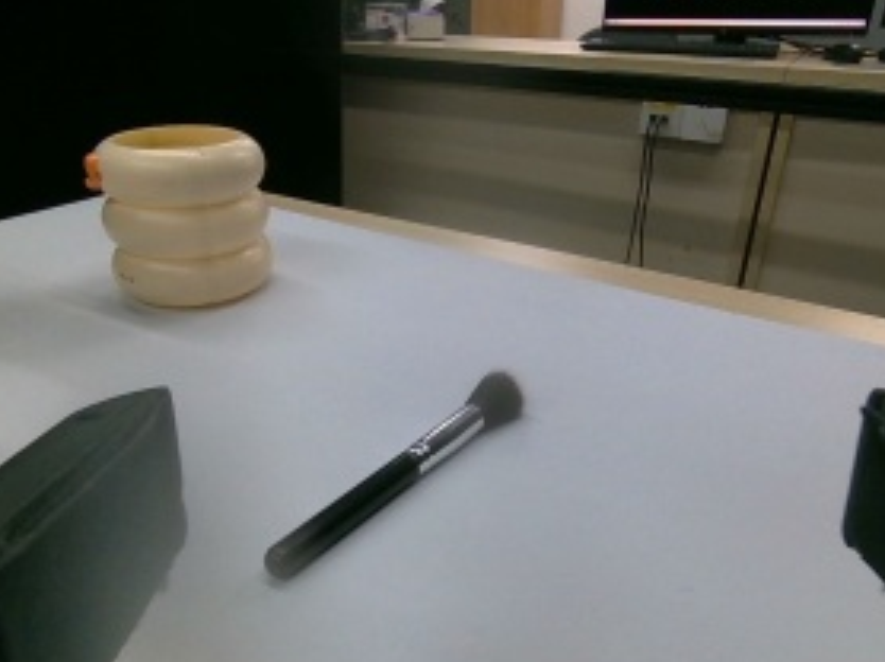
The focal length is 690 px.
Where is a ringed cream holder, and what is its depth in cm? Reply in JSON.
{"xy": [179, 218], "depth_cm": 40.6}
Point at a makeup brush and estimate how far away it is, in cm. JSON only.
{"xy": [396, 469], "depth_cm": 27.9}
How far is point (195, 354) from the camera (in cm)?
38.5
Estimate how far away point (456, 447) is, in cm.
30.2
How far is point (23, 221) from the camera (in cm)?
59.9
